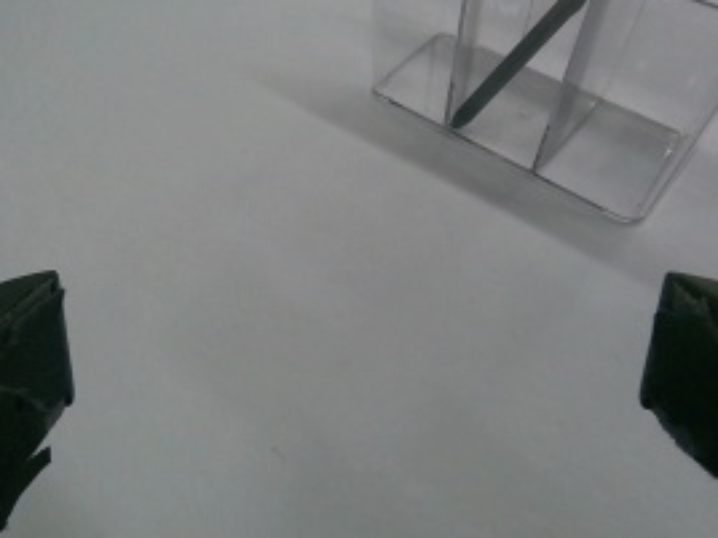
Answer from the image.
### What's the distance to the pen from the camera position? A rough figure will do. If it isn't there, say "NOT_FOUND".
193 millimeters, roughly.

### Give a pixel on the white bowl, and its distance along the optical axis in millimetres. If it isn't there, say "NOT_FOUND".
NOT_FOUND

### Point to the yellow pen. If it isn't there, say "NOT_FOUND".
NOT_FOUND

### Not the pixel distance, the real one: how far is pixel (250, 523) from pixel (563, 453)? A rough figure will do.
roughly 96 millimeters

